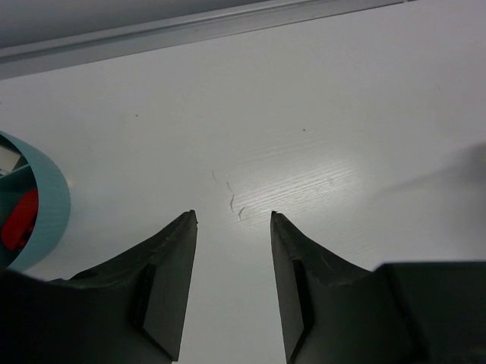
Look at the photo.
Question: If the grey rail at (190, 31) tows the red lego at (19, 220) behind it, which way is the pair heading in the image, left or right?
Answer: right

Question: Putting the grey rail at (190, 31) into the spot the red lego at (19, 220) currently occupies means moving it which way in the image, right or left?
Answer: left

Question: To get the red lego at (19, 220) sharp after focusing on the grey rail at (190, 31), would the focus have to move farther out?
Answer: no

Question: To make 'the red lego at (19, 220) is ___ the camera than the grey rail at (190, 31)' true, which would you put in the blank, closer to or farther from?
Answer: closer to

Question: Does a band rising from the image's bottom edge touch the grey rail at (190, 31) before it touches the red lego at (19, 220)?
Answer: no

